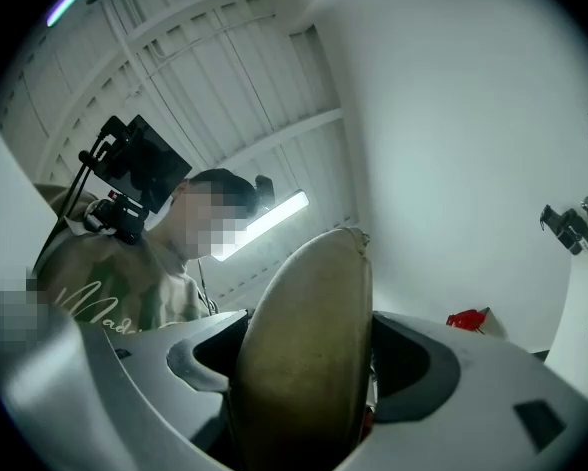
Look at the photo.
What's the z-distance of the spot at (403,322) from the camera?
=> approx. 66 mm
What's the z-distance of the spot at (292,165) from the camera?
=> approx. 1645 mm
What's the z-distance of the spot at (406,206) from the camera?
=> approx. 1233 mm
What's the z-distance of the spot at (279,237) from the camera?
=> approx. 2248 mm
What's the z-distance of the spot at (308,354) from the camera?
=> approx. 64 mm
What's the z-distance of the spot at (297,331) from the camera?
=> approx. 70 mm
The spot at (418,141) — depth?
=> approx. 746 mm
